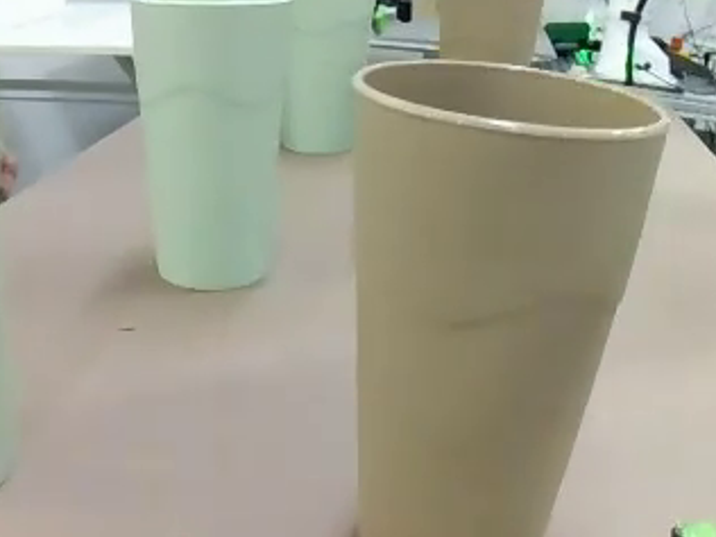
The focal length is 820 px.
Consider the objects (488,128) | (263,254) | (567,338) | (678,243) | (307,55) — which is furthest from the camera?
(307,55)

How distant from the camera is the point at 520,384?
0.217 m

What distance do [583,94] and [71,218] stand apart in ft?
1.323

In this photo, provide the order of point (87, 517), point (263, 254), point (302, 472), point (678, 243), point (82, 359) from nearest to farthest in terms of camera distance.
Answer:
point (87, 517), point (302, 472), point (82, 359), point (263, 254), point (678, 243)

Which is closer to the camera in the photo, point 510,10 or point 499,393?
point 499,393

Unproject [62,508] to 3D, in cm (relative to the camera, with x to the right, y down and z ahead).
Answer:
(-11.0, 8.8, 28.2)

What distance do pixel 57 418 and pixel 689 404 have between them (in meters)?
0.293

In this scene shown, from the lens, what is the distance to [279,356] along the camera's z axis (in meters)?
0.393

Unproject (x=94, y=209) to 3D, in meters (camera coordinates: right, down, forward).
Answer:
(-0.189, -0.043, 0.568)

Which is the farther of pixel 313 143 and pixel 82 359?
pixel 313 143

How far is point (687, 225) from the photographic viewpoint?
60.8 centimetres

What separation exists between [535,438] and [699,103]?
2061 mm

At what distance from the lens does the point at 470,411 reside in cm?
22.1

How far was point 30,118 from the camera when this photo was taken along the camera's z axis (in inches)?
85.50

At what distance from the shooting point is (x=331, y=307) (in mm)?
448

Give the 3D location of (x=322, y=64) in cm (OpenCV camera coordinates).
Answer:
(-2.9, -17.1, 67.6)

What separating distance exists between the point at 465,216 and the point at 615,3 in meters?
2.142

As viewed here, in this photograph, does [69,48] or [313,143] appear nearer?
[313,143]

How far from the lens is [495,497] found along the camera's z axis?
236mm

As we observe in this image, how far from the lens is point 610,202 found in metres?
0.195

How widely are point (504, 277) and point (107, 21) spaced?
4.958 feet

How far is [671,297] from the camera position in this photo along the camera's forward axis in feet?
1.583

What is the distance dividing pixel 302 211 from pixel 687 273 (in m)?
0.270
